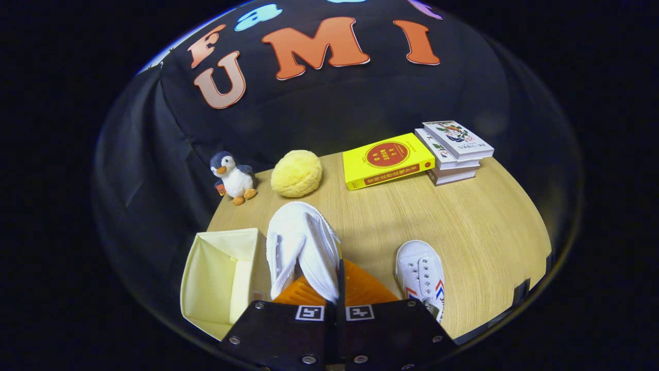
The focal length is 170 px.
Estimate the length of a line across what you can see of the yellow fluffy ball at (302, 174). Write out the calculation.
Real span ≈ 14.9 cm
Edges: (271, 174), (322, 174)
Span in pixels = 322 − 271 = 51 px
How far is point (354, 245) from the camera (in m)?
0.35
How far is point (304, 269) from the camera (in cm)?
10.4
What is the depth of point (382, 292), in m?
0.08
